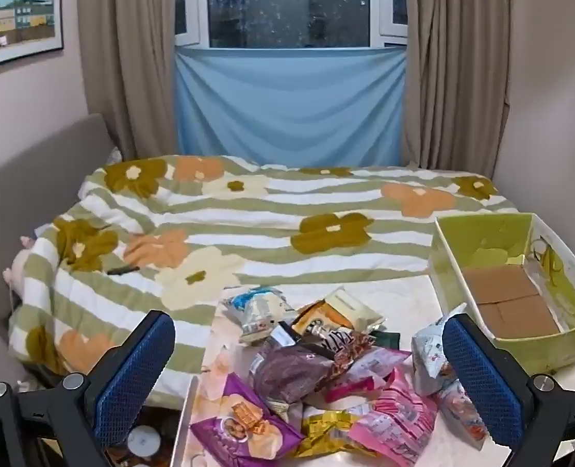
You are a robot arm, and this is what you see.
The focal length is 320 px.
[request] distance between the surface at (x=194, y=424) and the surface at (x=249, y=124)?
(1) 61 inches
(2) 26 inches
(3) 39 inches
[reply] (1) 61 inches
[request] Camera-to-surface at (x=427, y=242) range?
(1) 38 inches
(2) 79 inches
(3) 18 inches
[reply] (1) 38 inches
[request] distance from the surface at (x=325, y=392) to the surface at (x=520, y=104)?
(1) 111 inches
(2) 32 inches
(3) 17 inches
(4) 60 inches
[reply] (4) 60 inches
